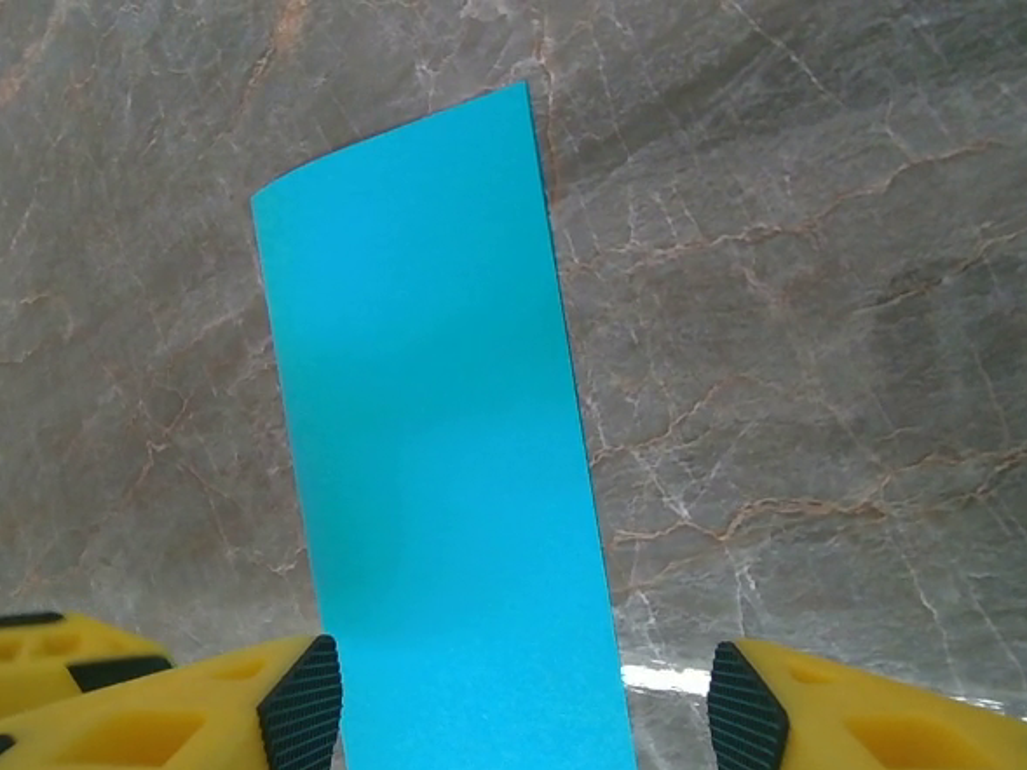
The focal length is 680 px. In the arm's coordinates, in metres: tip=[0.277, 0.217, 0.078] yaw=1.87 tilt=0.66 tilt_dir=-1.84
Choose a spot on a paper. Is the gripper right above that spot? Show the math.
Paper: at (438, 488)
Going straight down, the gripper lands at: (685, 548)
Gap right in the image ≈ -0.066 m
Gap up in the image ≈ 0.005 m
Image right, in the arm's axes = (cos(yaw), sin(yaw)) = (cos(1.87), sin(1.87)) = (-0.295, 0.956)
Image up, in the arm's axes = (-sin(yaw), cos(yaw)) = (-0.956, -0.295)
Move = gap right × image right + gap up × image up = -0.066 × (-0.295, 0.956) + 0.005 × (-0.956, -0.295) = (0.015, -0.065) m
Goal = tip + move = (0.277, 0.217) + (0.015, -0.065) = (0.292, 0.152) m
Distance to move = √(0.015² + (-0.065)²) = 0.067 m
Lined up (within 0.02 m)? 0.067 ≥ 0.02, so no
